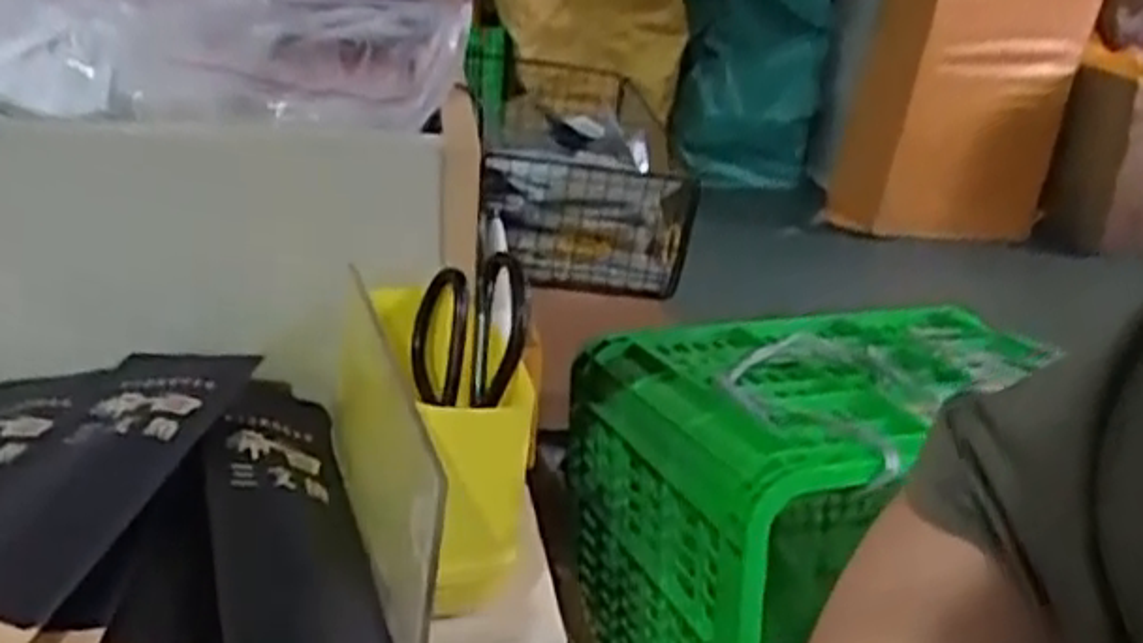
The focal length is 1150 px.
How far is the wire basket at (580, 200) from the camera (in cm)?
81.4
